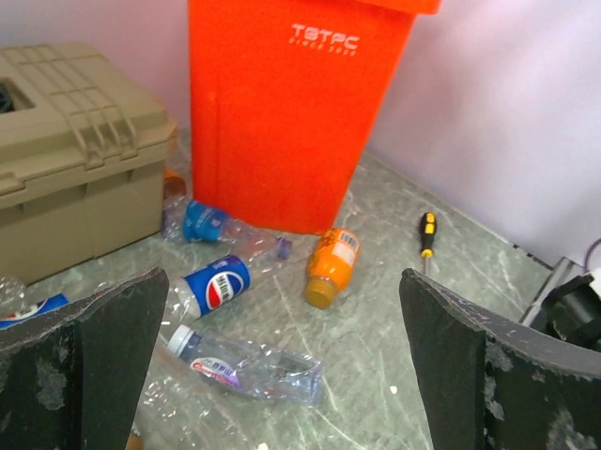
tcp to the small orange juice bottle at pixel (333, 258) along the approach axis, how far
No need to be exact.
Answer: 0.24 metres.
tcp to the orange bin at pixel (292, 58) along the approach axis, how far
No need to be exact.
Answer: 0.37 metres.
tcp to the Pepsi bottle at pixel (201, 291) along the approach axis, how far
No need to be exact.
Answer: 0.16 metres.
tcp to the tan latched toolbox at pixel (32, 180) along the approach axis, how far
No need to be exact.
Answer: 0.20 metres.
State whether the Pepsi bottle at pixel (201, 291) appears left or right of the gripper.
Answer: Left.
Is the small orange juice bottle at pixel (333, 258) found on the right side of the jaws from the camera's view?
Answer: Yes.
